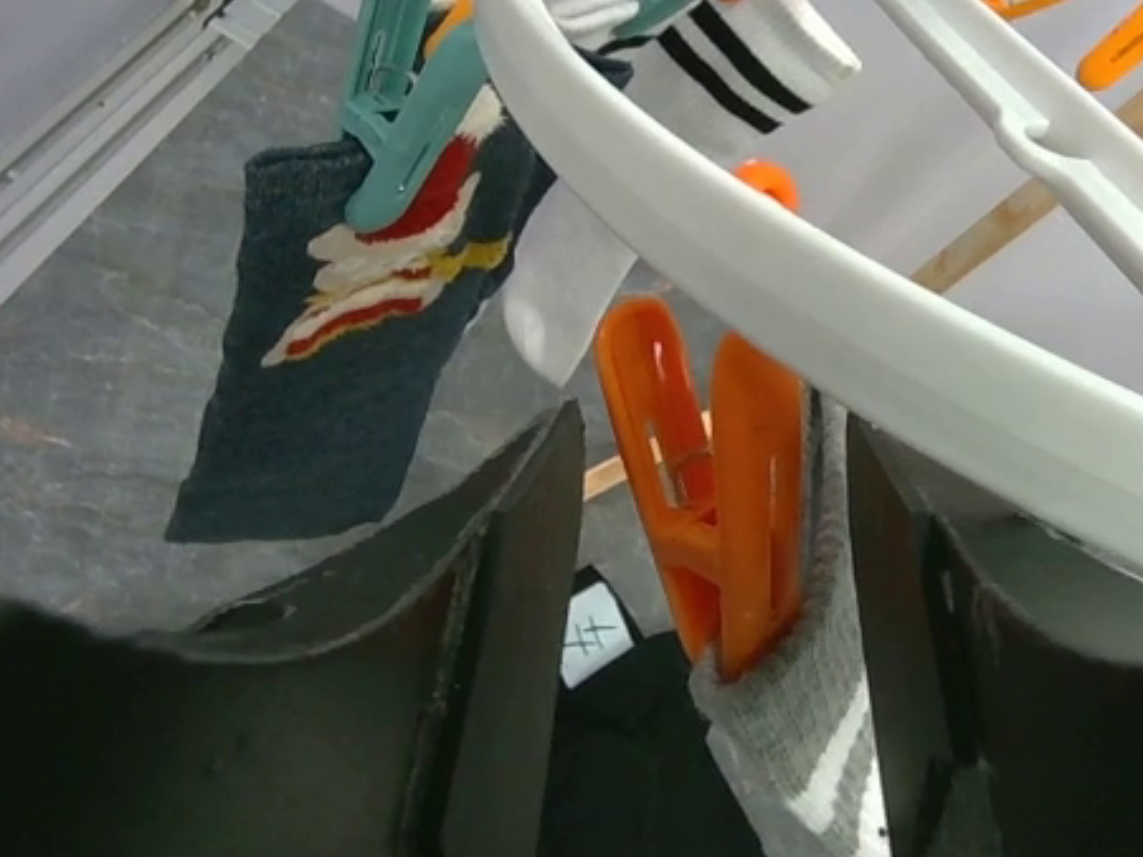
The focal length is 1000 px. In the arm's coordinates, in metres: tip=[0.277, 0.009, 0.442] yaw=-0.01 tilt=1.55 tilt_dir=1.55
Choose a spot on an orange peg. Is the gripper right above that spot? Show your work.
Orange peg: pixel (721, 480)
Spot straight below the gripper: (232, 848)
Gap right in the picture ≈ -0.004 m
Gap up in the picture ≈ -0.014 m, after correcting for the viewing angle (in raw pixels, the point is above the landing spot)
Picture right, in the arm's axes = (cos(yaw), sin(yaw)) = (cos(-0.01), sin(-0.01)) = (1.000, -0.010)
Picture up, in the arm's axes = (-sin(yaw), cos(yaw)) = (0.010, 1.000)
Move = gap right * picture right + gap up * picture up = -0.004 * (1.000, -0.010) + (-0.014) * (0.010, 1.000) = (-0.004, -0.014) m
Goal = tip + move = (0.277, 0.009) + (-0.004, -0.014) = (0.273, -0.005) m
Length of the move = sqrt((-0.004)^2 + (-0.014)^2) = 0.015 m
Lined up (within 0.02 m)? 0.015 < 0.02, so yes
